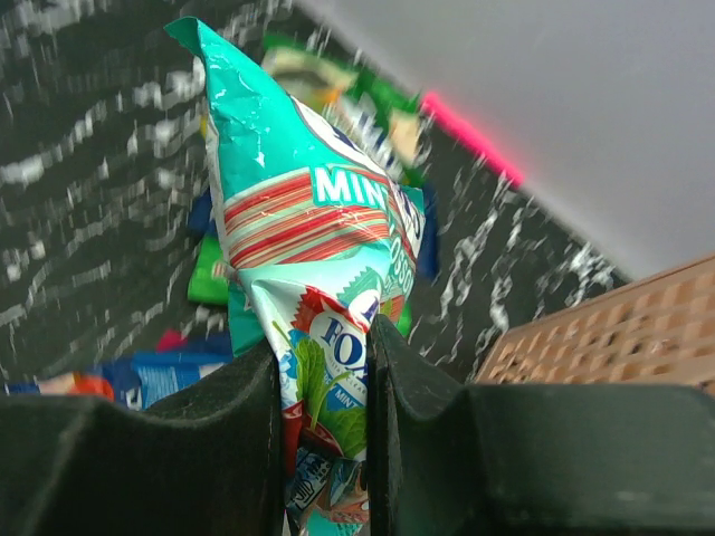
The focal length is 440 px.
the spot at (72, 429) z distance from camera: 32 mm
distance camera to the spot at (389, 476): 78 mm
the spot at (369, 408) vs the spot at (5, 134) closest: The spot at (369, 408)
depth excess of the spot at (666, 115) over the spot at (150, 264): 86 mm
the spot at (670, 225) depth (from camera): 502 mm
